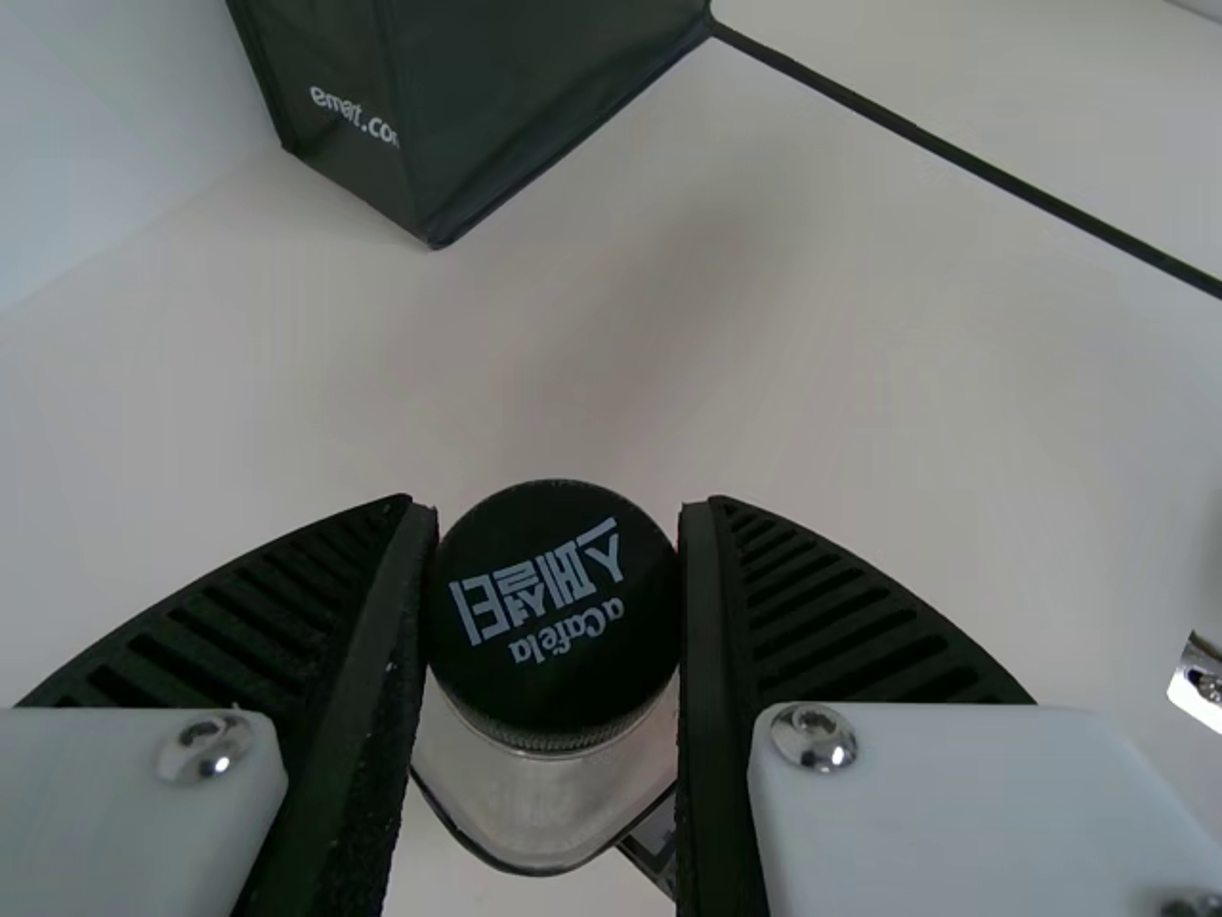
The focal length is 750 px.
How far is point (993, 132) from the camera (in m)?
0.512
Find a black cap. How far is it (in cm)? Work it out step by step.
Location: (554, 587)
Endpoints: (552, 480), (552, 736)
Size in pixels = 736 - 480 = 256 px
Real size: about 3.8 cm
Distance = focal length * real size / size in pixels = 750 * 3.8 / 256 = 11.1 cm
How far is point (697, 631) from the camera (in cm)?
9.2
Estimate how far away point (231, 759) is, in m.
0.065
